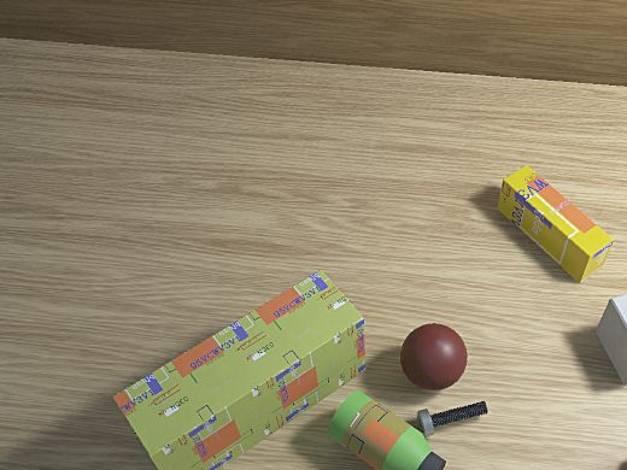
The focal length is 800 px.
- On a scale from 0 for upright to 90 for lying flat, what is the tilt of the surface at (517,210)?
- Approx. 0°.
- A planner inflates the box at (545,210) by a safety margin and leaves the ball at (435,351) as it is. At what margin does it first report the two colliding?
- Approx. 143 mm.
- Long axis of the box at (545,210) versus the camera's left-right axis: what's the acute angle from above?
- Approx. 55°.
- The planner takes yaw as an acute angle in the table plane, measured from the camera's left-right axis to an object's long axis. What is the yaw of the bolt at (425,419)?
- Approx. 13°.
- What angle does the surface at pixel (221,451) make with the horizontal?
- Approx. 90°.
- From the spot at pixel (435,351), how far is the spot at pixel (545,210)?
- Approx. 192 mm.
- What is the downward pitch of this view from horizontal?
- Approx. 53°.
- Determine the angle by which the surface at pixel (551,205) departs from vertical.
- Approx. 90°.
